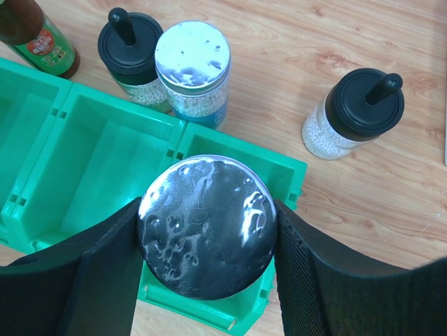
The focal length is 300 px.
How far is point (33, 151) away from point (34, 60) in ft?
0.371

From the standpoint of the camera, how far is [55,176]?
0.988 ft

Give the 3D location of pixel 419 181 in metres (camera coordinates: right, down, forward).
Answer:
(0.235, 0.016, 0.360)

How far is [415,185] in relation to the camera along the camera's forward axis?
360mm

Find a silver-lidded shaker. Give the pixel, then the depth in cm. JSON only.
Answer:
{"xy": [206, 228], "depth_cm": 11.8}

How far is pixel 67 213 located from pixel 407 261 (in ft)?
1.296

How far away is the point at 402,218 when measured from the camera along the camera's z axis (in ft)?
1.157

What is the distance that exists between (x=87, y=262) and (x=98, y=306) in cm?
1.6

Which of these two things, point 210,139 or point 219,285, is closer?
point 219,285

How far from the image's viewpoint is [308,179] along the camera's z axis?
1.181 feet

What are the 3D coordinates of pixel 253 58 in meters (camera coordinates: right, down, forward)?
(0.038, -0.141, 0.386)

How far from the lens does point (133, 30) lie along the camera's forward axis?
0.884 feet

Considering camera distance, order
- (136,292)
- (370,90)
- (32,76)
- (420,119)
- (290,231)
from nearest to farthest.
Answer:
(290,231), (136,292), (370,90), (32,76), (420,119)

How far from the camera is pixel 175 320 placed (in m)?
0.332

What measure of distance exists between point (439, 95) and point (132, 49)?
0.371 m

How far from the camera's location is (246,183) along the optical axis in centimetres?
12.0

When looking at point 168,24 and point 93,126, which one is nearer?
point 93,126

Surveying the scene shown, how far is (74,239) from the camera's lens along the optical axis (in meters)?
0.094
